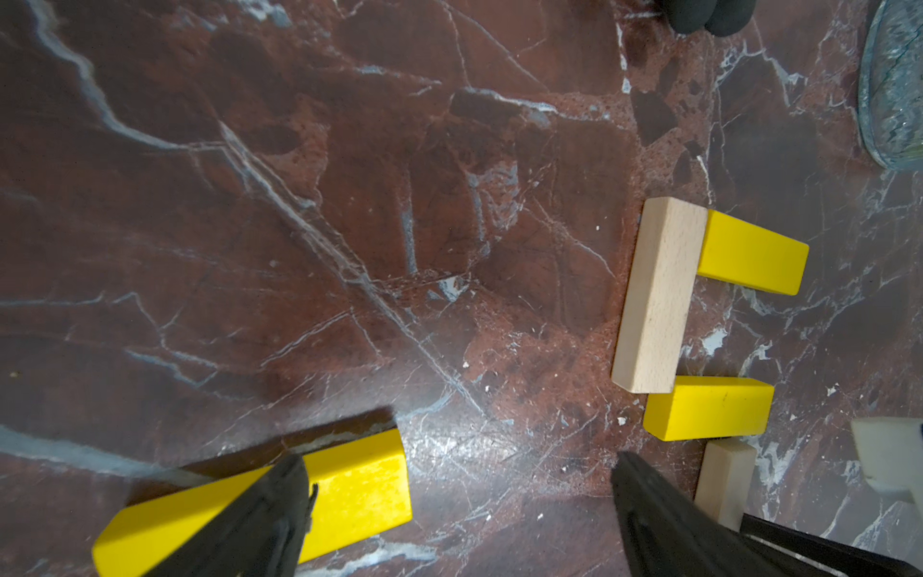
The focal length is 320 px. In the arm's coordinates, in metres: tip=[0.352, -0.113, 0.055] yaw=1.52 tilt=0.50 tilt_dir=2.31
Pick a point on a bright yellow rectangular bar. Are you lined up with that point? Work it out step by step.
Bright yellow rectangular bar: at (751, 257)
Going straight down, the gripper lands at: (422, 403)
Error right in the picture ≈ 0.179 m
Error up in the picture ≈ 0.054 m
Picture right, in the arm's axes = (cos(yaw), sin(yaw)) = (cos(1.52), sin(1.52)) = (0.051, 0.999)
Picture up, in the arm's axes = (-sin(yaw), cos(yaw)) = (-0.999, 0.051)
Move = error right · picture right + error up · picture up = 0.179 · (0.051, 0.999) + 0.054 · (-0.999, 0.051) = (-0.045, 0.182) m
New position = tip + move = (0.352, -0.113) + (-0.045, 0.182) = (0.307, 0.069) m
Length of the move = √((-0.045)² + 0.182²) = 0.187 m
Lined up (within 0.02 m)? 0.187 ≥ 0.02, so no
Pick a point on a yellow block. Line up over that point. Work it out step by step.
Yellow block: at (709, 407)
Going straight down, the gripper lands at: (422, 403)
Error right in the picture ≈ 0.159 m
Error up in the picture ≈ -0.024 m
Picture right, in the arm's axes = (cos(yaw), sin(yaw)) = (cos(1.52), sin(1.52)) = (0.051, 0.999)
Picture up, in the arm's axes = (-sin(yaw), cos(yaw)) = (-0.999, 0.051)
Move = error right · picture right + error up · picture up = 0.159 · (0.051, 0.999) + (-0.024) · (-0.999, 0.051) = (0.032, 0.158) m
New position = tip + move = (0.352, -0.113) + (0.032, 0.158) = (0.384, 0.045) m
Length of the move = √(0.032² + 0.158²) = 0.161 m
Already lined up (within 0.02 m)? 0.161 ≥ 0.02, so no
